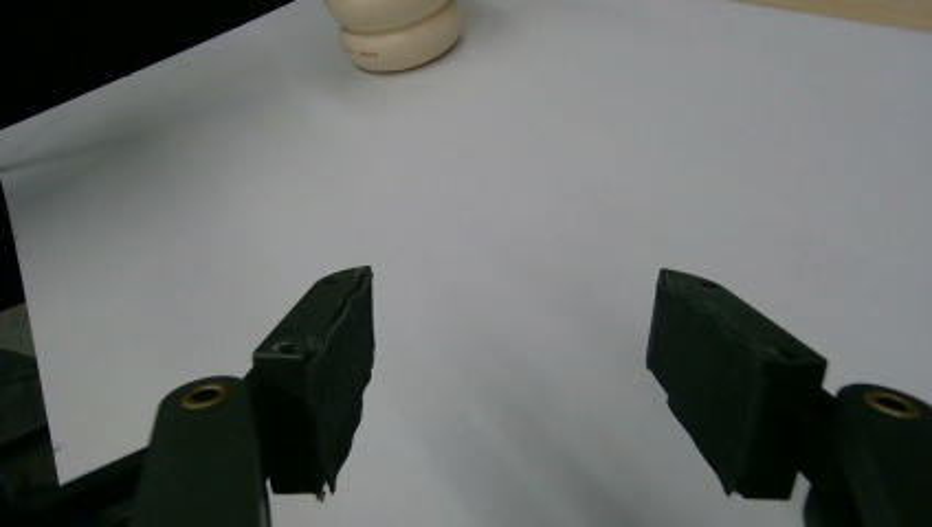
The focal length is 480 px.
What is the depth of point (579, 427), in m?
0.174
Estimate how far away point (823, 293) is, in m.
0.188
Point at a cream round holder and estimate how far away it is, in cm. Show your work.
Position in the image: (398, 34)
Edges: (341, 36), (458, 36)
Apparent size = 458 − 341 = 117 px
True size ≈ 9.0 cm
Depth = focal length × true size / apparent size = 480 × 9.0 / 117 = 36.9 cm
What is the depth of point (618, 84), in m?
0.311
